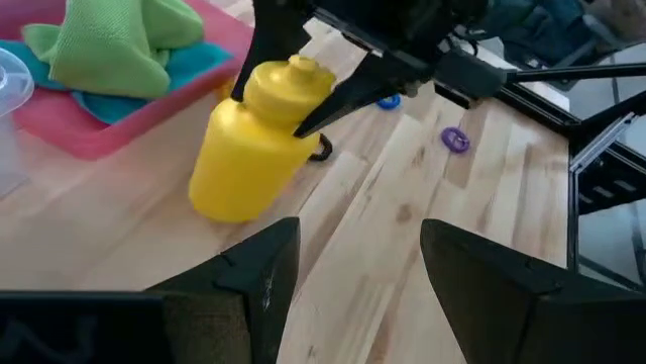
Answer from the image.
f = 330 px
How wide is the yellow plastic bottle from the gripper's point of view? Report lengths in centimeters. Round it. Reply in plain English. Approximately 8 cm.
how far is the yellow plastic bottle at [252, 157] from the teal cloth at [196, 59] in real life
Report lengths in centimeters. Round it. Reply in plain English. Estimated: 24 cm.
